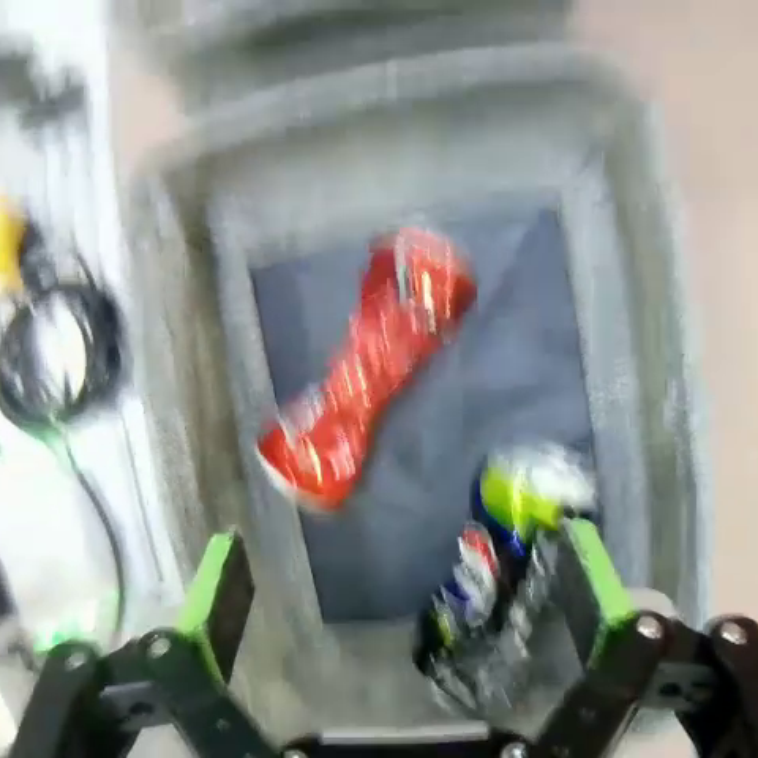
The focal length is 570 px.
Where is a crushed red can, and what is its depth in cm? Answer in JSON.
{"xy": [416, 296], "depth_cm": 23.5}
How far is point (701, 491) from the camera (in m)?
0.198
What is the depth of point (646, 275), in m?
0.230
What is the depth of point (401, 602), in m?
0.302
